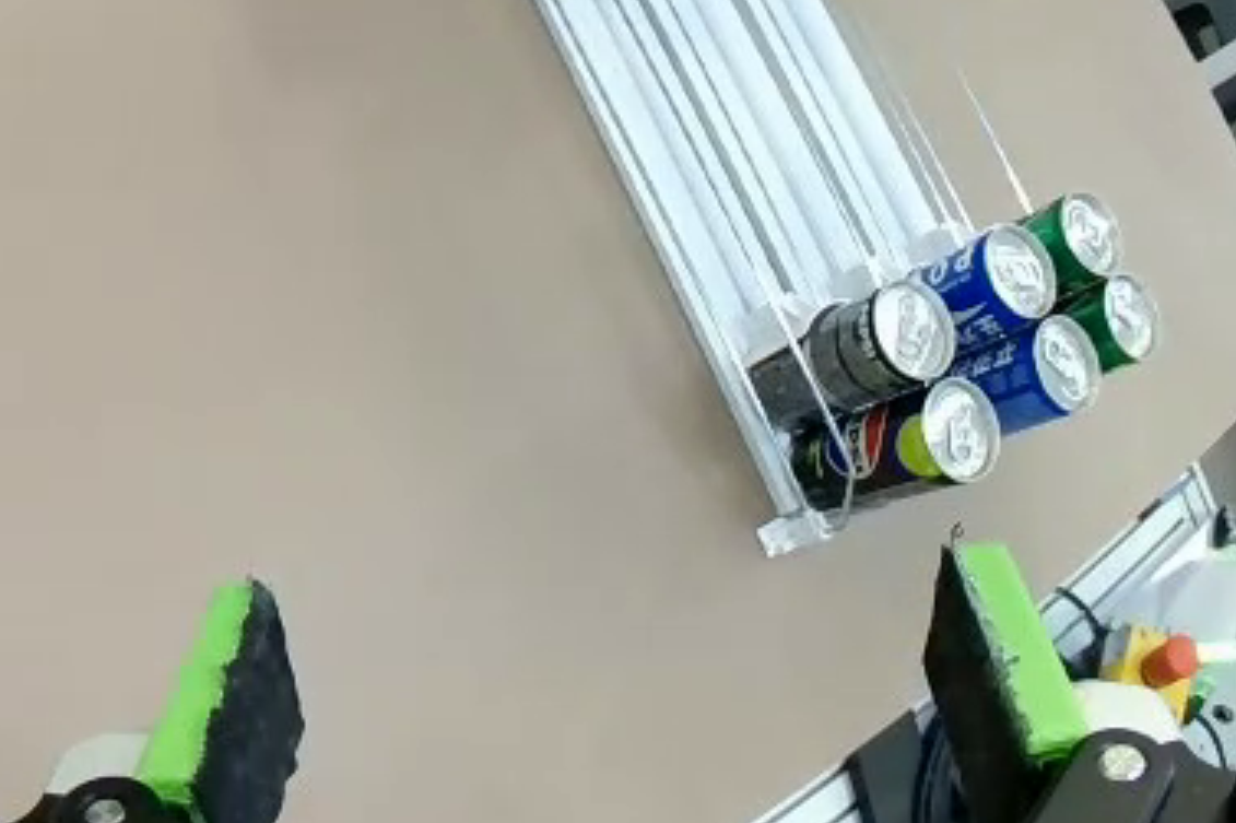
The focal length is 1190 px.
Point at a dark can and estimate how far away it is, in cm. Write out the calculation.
Pixel: (873, 345)
Edges: (833, 305), (871, 403)
Apparent size = sqrt((871 - 833)**2 + (403 - 305)**2) = 105 px
Real size ~ 5.3 cm
Distance from the camera = focal length * real size / apparent size = 1190 * 5.3 / 105 = 60.1 cm
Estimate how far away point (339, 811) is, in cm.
49.5
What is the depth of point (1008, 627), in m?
0.11
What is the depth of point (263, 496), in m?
0.53
